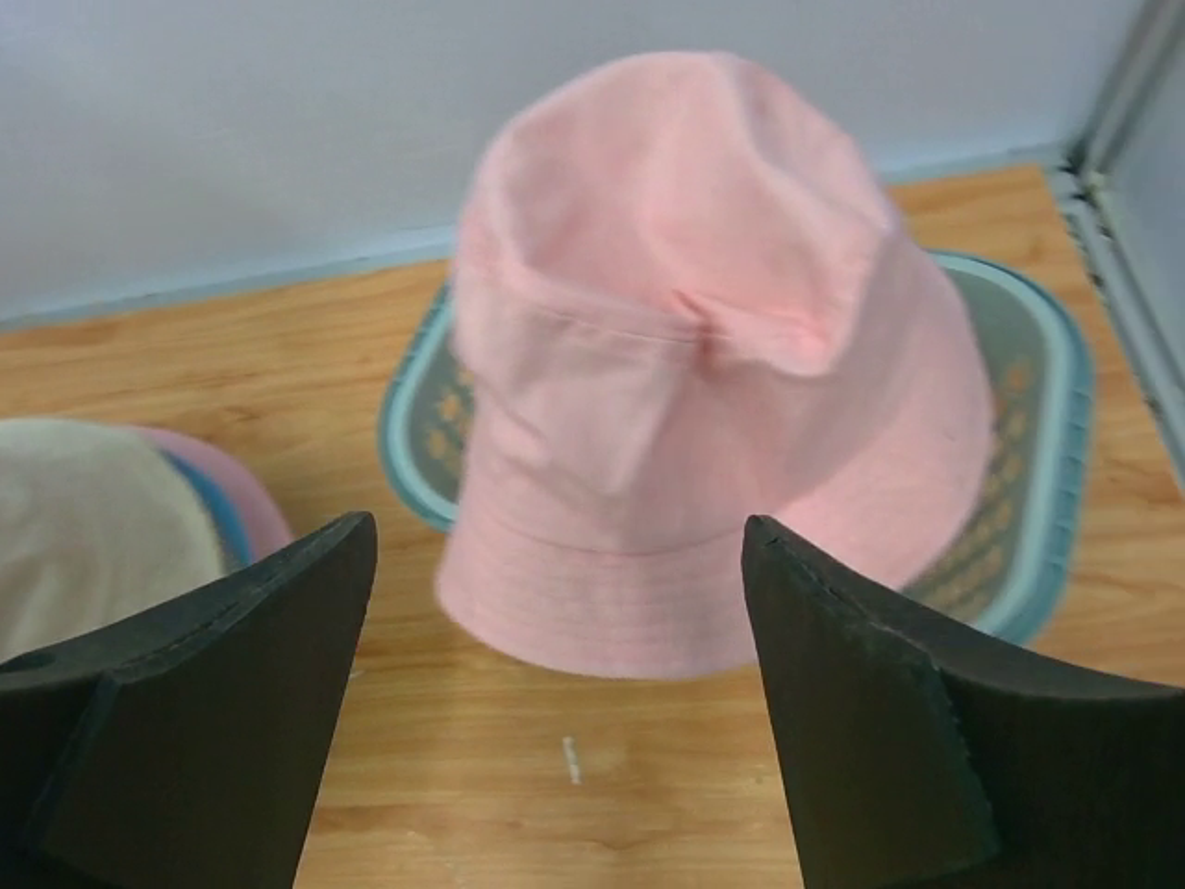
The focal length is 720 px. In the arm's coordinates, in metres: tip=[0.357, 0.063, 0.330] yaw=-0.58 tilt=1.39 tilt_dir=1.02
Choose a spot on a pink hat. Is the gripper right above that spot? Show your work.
Pink hat: pixel (710, 334)
Going straight down, the gripper lands at: (639, 666)
Error right in the image ~ 0.036 m
Error up in the image ~ 0.089 m
Image right, in the arm's axes = (cos(yaw), sin(yaw)) = (cos(-0.58), sin(-0.58)) = (0.836, -0.548)
Image up, in the arm's axes = (-sin(yaw), cos(yaw)) = (0.548, 0.836)
Move = error right * image right + error up * image up = 0.036 * (0.836, -0.548) + 0.089 * (0.548, 0.836) = (0.079, 0.055) m
Goal = tip + move = (0.357, 0.063) + (0.079, 0.055) = (0.436, 0.118) m
Distance to move = sqrt(0.079**2 + 0.055**2) = 0.096 m
Lined up (within 0.02 m)? 0.096 >= 0.02, so no
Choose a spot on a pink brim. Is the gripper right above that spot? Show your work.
Pink brim: pixel (265, 526)
Going straight down, the gripper lands at: (639, 666)
Error right in the image ~ -0.227 m
Error up in the image ~ 0.107 m
Image right, in the arm's axes = (cos(yaw), sin(yaw)) = (cos(-0.58), sin(-0.58)) = (0.836, -0.548)
Image up, in the arm's axes = (-sin(yaw), cos(yaw)) = (0.548, 0.836)
Move = error right * image right + error up * image up = -0.227 * (0.836, -0.548) + 0.107 * (0.548, 0.836) = (-0.131, 0.214) m
Goal = tip + move = (0.357, 0.063) + (-0.131, 0.214) = (0.226, 0.277) m
Distance to move = sqrt((-0.131)**2 + 0.214**2) = 0.251 m
Lined up (within 0.02 m)? 0.251 >= 0.02, so no
